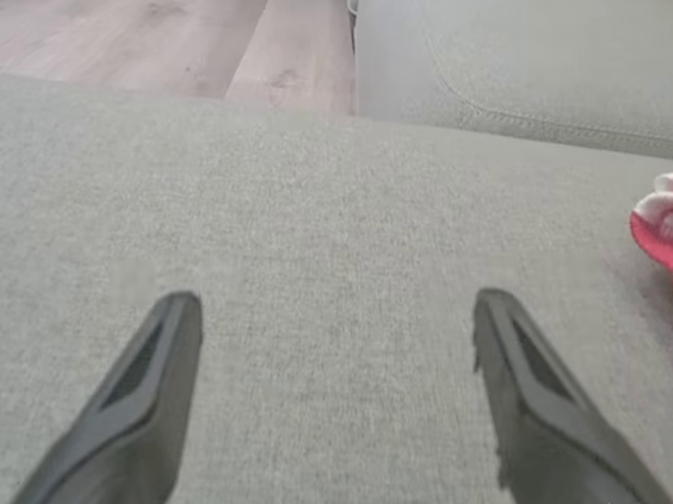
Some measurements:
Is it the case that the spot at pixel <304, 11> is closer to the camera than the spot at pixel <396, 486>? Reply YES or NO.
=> NO
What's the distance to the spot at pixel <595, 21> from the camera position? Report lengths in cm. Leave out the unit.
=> 80.1
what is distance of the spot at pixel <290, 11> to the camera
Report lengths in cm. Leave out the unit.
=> 208.2
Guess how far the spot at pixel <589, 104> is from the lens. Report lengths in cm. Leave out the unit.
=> 61.8
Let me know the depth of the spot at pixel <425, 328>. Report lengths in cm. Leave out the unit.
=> 23.8
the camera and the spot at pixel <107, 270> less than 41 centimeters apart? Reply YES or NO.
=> YES
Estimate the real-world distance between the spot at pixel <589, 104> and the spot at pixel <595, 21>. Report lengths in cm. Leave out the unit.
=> 24.0
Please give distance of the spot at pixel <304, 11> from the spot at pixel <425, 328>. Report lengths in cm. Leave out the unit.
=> 202.5
